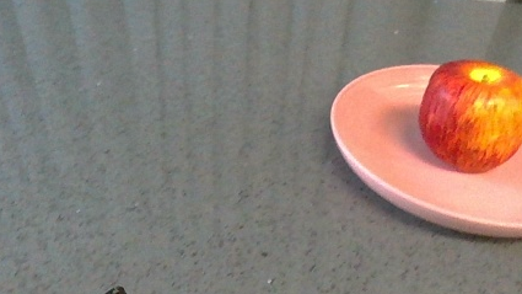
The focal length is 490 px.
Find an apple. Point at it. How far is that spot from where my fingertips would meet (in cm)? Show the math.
Where the fingertips would meet: pixel (325, 293), depth ≈ 10.2 cm
Apple: pixel (477, 102), depth ≈ 29.8 cm
Ahead = object depth − fingertip depth = 29.8 − 10.2 = 19.6 cm
Right of the fingertips ≈ 11.0 cm
Down from the fingertips ≈ -7.5 cm
Total distance = √(ahead² + right² + down²) = √(19.6² + 11.0² + (-7.5)²) = 23.7 cm
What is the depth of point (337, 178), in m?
0.33
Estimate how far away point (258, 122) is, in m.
0.38
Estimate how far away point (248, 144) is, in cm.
35.9
